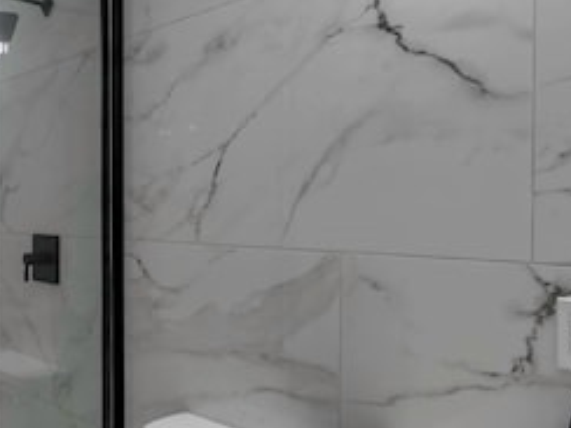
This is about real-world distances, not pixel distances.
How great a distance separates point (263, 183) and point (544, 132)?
0.63m

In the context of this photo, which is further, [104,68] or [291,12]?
[104,68]

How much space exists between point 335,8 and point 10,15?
3.26ft

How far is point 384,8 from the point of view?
1426 millimetres

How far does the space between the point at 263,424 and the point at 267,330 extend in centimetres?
23

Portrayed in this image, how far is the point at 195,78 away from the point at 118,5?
443 millimetres

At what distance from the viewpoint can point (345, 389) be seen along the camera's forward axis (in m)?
1.48

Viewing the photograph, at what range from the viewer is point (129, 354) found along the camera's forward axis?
1.99 metres

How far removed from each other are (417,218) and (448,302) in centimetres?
17

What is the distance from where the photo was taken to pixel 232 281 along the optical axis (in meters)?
1.70

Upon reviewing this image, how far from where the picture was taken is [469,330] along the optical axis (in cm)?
130

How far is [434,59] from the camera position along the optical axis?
1.36 meters

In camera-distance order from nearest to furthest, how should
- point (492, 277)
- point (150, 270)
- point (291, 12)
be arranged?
point (492, 277), point (291, 12), point (150, 270)

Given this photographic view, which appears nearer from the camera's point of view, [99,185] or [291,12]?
[291,12]

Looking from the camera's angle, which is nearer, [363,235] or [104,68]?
[363,235]

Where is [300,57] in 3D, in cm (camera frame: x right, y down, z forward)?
(2, -35, 156)

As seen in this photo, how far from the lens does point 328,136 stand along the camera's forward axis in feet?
4.94

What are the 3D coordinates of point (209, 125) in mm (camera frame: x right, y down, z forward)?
(-207, -230, 1750)

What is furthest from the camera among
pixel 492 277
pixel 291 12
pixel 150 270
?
pixel 150 270

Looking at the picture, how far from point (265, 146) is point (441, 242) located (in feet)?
1.60

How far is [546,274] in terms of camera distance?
1.23 metres

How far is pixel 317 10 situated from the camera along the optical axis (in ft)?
5.03

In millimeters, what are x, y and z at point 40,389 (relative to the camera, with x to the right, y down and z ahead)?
(-783, 563, 2030)
